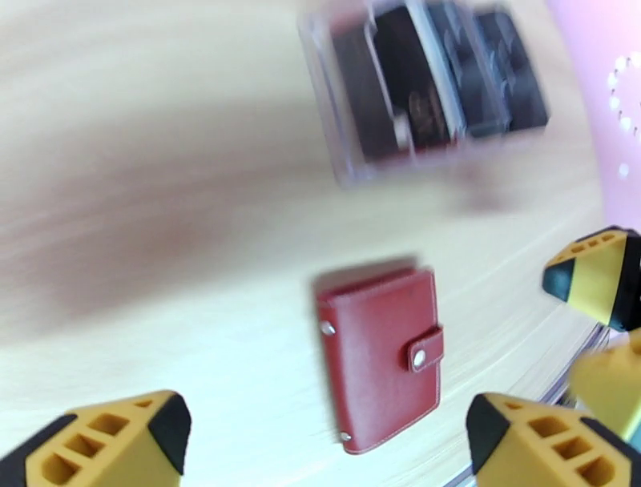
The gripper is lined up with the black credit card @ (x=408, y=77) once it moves 4.1 centimeters to the right and 9.3 centimeters up.
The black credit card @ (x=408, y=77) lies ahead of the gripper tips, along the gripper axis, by 11.3 centimeters.
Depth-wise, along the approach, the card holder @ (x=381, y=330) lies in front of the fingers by 8.3 centimeters.
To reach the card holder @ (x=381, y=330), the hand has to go right.
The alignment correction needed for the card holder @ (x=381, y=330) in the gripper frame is 3.1 centimeters to the right and 3.9 centimeters down.
